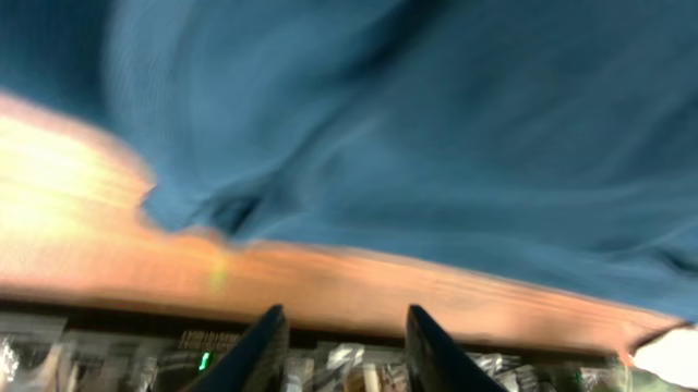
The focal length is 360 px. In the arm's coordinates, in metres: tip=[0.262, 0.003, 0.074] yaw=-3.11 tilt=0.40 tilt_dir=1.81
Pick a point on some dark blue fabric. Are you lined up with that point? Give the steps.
Dark blue fabric: pixel (461, 134)
Going straight down, the gripper lands at: (330, 118)
Error right in the picture ≈ 0.062 m
Error up in the picture ≈ -0.014 m
Picture right, in the arm's axes = (cos(yaw), sin(yaw)) = (cos(-3.11), sin(-3.11)) = (-1.000, -0.032)
Picture up, in the arm's axes = (-sin(yaw), cos(yaw)) = (0.032, -1.000)
Move = error right × picture right + error up × picture up = 0.062 × (-1.000, -0.032) + (-0.014) × (0.032, -1.000) = (-0.062, 0.012) m
Goal = tip + move = (0.262, 0.003) + (-0.062, 0.012) = (0.200, 0.015) m
Length of the move = √((-0.062)² + 0.012²) = 0.063 m
Lined up (within 0.02 m)? 0.063 ≥ 0.02, so no
